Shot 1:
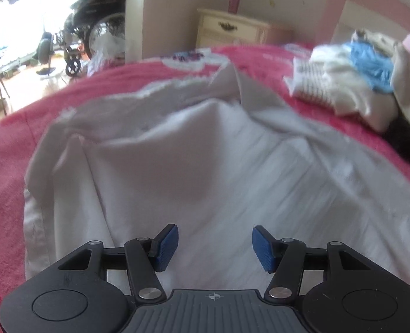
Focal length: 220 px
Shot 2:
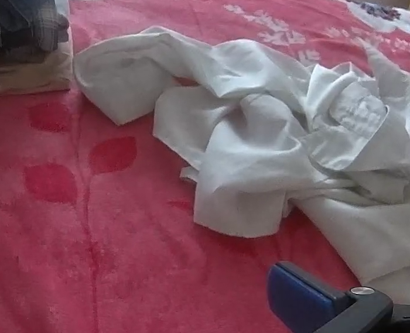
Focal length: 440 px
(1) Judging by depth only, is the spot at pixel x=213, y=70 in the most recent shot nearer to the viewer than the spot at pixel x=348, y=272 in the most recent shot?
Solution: No.
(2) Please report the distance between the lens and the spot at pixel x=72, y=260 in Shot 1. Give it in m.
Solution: 0.076 m or so.
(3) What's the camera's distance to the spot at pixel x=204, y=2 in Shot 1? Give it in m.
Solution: It's about 1.282 m away.
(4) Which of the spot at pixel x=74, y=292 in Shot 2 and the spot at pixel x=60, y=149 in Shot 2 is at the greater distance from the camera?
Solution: The spot at pixel x=60, y=149 in Shot 2 is deeper.
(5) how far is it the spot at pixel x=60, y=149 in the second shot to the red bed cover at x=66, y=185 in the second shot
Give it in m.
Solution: 0.042 m
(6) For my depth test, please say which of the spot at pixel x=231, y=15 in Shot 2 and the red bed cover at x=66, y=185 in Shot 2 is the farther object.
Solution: The spot at pixel x=231, y=15 in Shot 2 is further.
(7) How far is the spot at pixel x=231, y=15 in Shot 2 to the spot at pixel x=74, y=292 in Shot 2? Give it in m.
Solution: I'd say 0.482 m.
